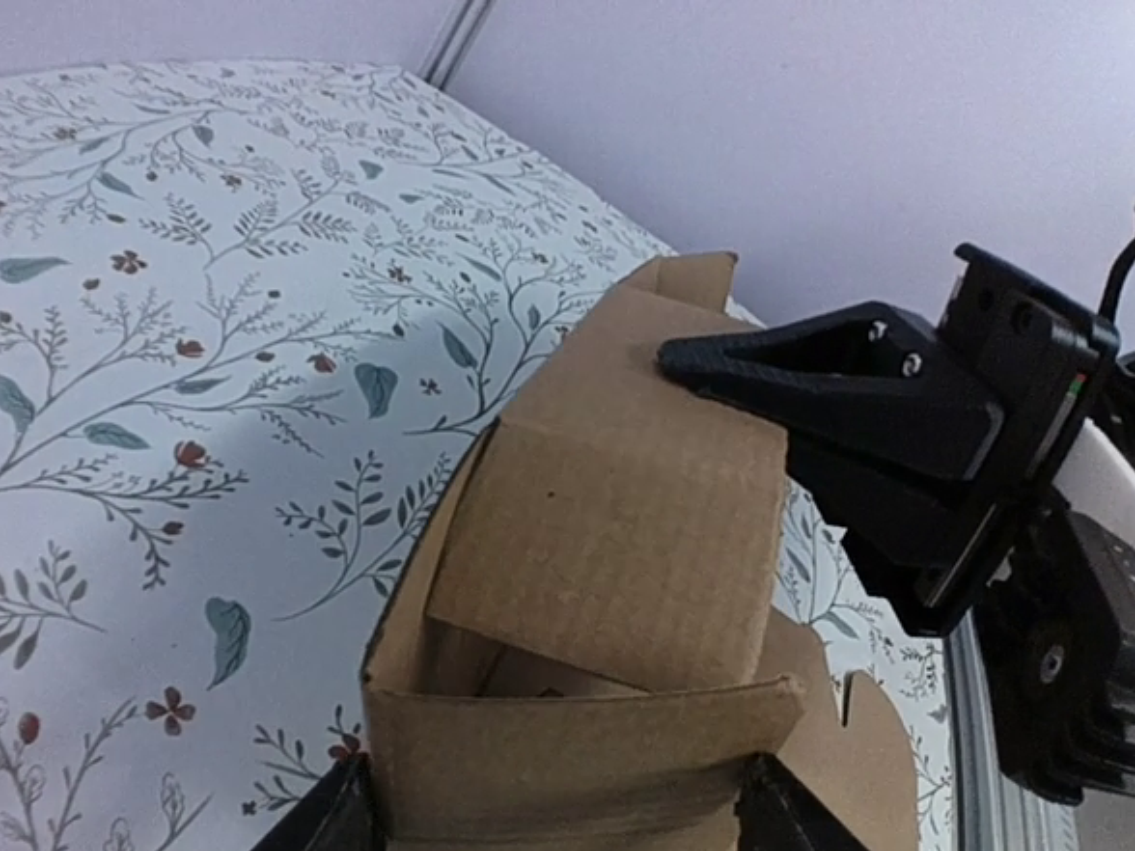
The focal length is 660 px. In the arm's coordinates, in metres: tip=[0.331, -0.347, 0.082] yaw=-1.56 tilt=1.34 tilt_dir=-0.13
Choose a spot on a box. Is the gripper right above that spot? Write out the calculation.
Box: at (595, 550)
Going straight down, the gripper lands at: (560, 792)
Gap right in the image ~ -0.005 m (measured parallel to the ground, though from here the point appears right of the landing spot)
Gap up in the image ~ 0.034 m
Image right, in the arm's axes = (cos(yaw), sin(yaw)) = (cos(-1.56), sin(-1.56)) = (0.011, -1.000)
Image up, in the arm's axes = (-sin(yaw), cos(yaw)) = (1.000, 0.011)
Move = gap right * image right + gap up * image up = -0.005 * (0.011, -1.000) + 0.034 * (1.000, 0.011) = (0.034, 0.005) m
Target = tip + move = (0.331, -0.347) + (0.034, 0.005) = (0.365, -0.342) m
Distance to move = sqrt(0.034**2 + 0.005**2) = 0.034 m
Lined up (within 0.02 m)? 0.034 >= 0.02, so no
